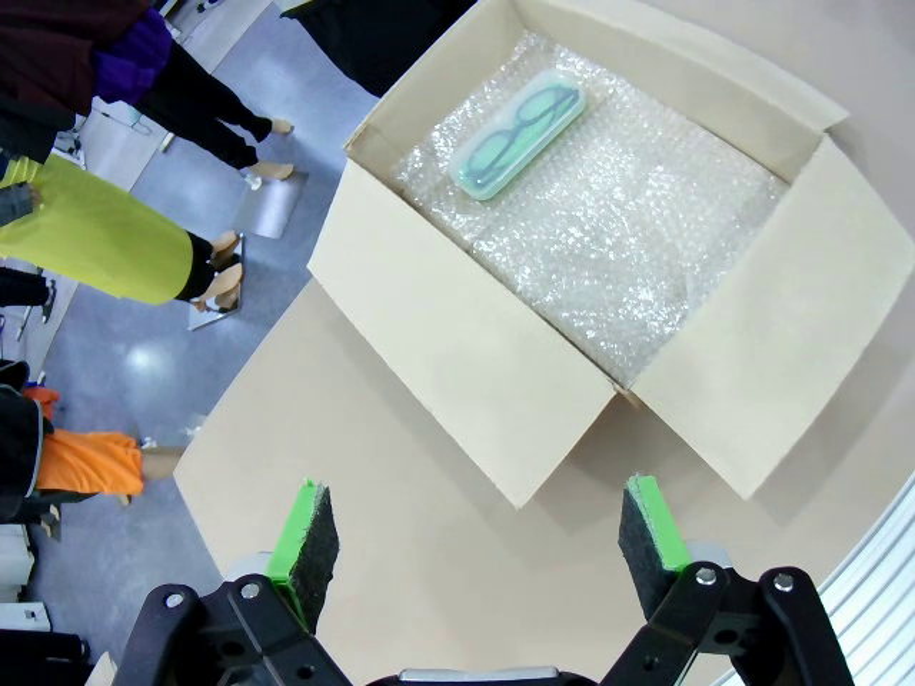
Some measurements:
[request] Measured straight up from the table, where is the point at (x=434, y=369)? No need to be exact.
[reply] 66 mm
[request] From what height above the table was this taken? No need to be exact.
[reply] 441 mm
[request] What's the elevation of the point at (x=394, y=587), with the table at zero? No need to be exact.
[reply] 0 mm
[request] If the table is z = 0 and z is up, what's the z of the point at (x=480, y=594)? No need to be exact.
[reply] 0 mm
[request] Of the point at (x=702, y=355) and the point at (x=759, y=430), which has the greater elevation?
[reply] The point at (x=702, y=355)
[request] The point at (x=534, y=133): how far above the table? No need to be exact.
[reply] 33 mm
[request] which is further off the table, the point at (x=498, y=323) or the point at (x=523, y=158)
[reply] The point at (x=498, y=323)
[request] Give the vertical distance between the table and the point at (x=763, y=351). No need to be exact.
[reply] 89 mm
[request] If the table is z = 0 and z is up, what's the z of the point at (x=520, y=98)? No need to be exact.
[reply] 34 mm
